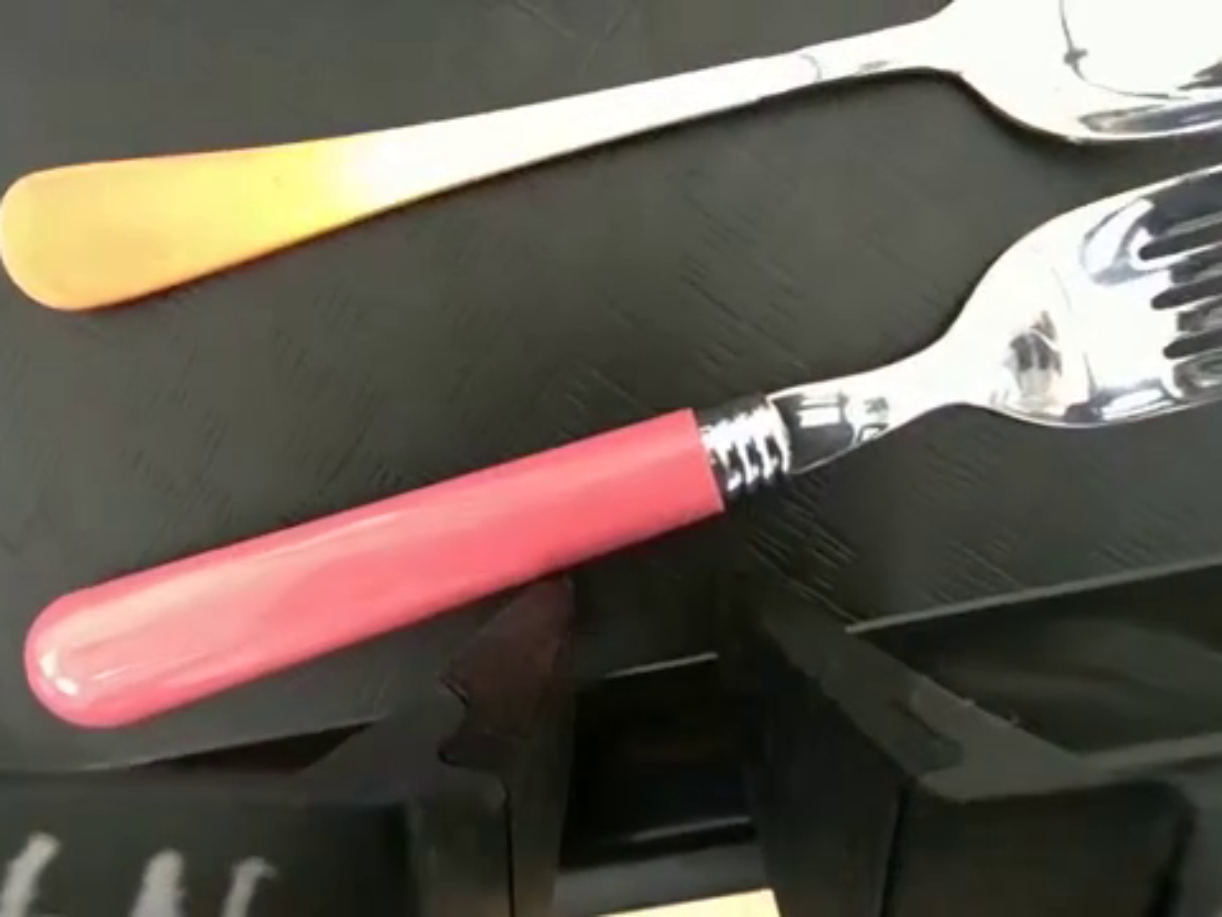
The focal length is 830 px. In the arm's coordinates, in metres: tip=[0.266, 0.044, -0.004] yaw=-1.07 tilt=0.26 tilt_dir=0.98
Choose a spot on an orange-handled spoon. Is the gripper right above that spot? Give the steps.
Orange-handled spoon: at (456, 166)
Where the gripper would land: (640, 615)
Gap right in the picture ~ -0.023 m
Gap up in the picture ~ 0.057 m
Picture right, in the arm's axes = (cos(yaw), sin(yaw)) = (cos(-1.07), sin(-1.07)) = (0.480, -0.877)
Picture up, in the arm's axes = (-sin(yaw), cos(yaw)) = (0.877, 0.480)
Move = gap right * picture right + gap up * picture up = -0.023 * (0.480, -0.877) + 0.057 * (0.877, 0.480) = (0.039, 0.048) m
New position = tip + move = (0.266, 0.044) + (0.039, 0.048) = (0.305, 0.092) m
Length of the move = sqrt(0.039**2 + 0.048**2) = 0.062 m
Lined up (within 0.02 m)? 0.062 >= 0.02, so no
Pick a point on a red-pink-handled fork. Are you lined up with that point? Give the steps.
Red-pink-handled fork: at (505, 551)
Where the gripper would land: (640, 615)
Gap right in the picture ~ -0.015 m
Gap up in the picture ~ 0.012 m
Picture right, in the arm's axes = (cos(yaw), sin(yaw)) = (cos(-1.07), sin(-1.07)) = (0.480, -0.877)
Picture up, in the arm's axes = (-sin(yaw), cos(yaw)) = (0.877, 0.480)
Move = gap right * picture right + gap up * picture up = -0.015 * (0.480, -0.877) + 0.012 * (0.877, 0.480) = (0.003, 0.019) m
New position = tip + move = (0.266, 0.044) + (0.003, 0.019) = (0.269, 0.063) m
Length of the move = sqrt(0.003**2 + 0.019**2) = 0.019 m
Lined up (within 0.02 m)? 0.019 < 0.02, so yes
